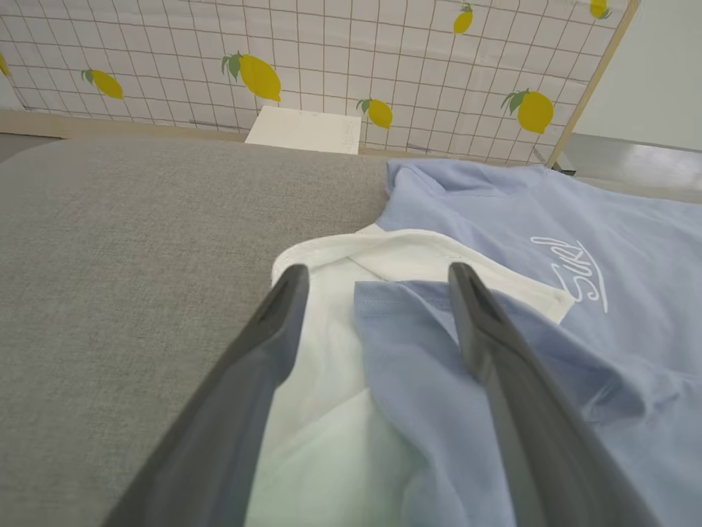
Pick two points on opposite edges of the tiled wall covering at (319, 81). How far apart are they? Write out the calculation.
True size ~ 127.0 cm
Opposite edges: (12, 81), (588, 81)
Size in pixels = 588 - 12 = 576 px
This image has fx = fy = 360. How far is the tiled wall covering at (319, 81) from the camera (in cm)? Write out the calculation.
Distance from the camera = focal length * true size / size in pixels = 360 * 127.0 / 576 = 79.4 cm
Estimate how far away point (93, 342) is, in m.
0.175
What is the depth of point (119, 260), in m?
0.212
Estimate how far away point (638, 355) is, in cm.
19.2
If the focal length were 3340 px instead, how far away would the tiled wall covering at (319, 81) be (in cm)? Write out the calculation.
Distance from the camera = focal length * true size / size in pixels = 3340 * 127.0 / 576 = 736.4 cm
